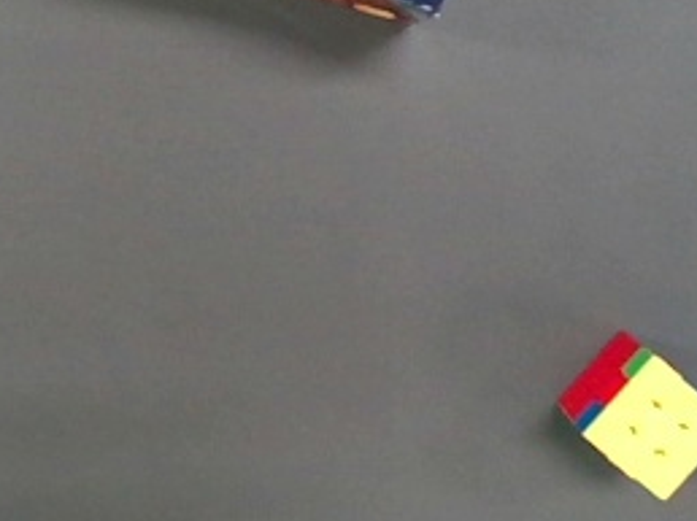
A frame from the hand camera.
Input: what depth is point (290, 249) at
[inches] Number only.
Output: 22.9
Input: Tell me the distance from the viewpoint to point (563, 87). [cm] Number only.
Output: 57.7
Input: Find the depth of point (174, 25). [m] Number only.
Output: 0.556
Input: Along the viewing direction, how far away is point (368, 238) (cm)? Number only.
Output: 58.4
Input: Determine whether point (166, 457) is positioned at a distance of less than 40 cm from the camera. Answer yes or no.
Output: No.
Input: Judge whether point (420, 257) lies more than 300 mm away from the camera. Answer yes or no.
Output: Yes.
